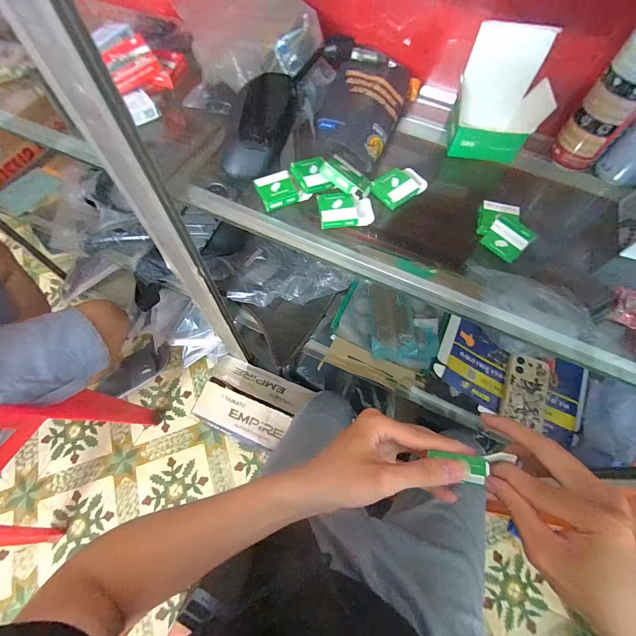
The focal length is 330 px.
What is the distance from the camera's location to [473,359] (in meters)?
0.679

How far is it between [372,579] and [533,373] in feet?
1.597

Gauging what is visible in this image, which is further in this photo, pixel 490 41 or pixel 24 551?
pixel 24 551

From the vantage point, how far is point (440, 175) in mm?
704

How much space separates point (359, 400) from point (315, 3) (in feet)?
2.866

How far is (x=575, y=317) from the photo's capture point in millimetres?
589

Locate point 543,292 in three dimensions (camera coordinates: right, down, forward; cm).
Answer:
(42.6, -4.7, 62.6)

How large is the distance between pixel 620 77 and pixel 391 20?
1.128 ft

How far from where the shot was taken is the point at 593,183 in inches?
19.23

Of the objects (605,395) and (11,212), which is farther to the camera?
(11,212)

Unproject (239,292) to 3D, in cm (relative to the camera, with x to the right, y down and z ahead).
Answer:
(-16.2, -5.3, 68.0)

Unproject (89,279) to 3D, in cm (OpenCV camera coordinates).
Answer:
(-77.9, -13.1, 113.0)

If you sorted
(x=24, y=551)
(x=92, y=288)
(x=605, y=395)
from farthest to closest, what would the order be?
(x=92, y=288)
(x=24, y=551)
(x=605, y=395)

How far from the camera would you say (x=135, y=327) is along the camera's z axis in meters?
1.124

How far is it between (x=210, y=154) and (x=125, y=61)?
0.541 feet

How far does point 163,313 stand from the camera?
1018 millimetres

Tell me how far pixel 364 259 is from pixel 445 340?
0.362 metres

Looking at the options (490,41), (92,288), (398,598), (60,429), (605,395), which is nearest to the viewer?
(490,41)

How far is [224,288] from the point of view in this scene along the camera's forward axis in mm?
680

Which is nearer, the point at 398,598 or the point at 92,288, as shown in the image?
the point at 398,598

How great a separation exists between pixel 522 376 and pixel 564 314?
0.471 ft

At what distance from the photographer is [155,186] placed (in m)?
0.392

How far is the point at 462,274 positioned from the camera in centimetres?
72.9
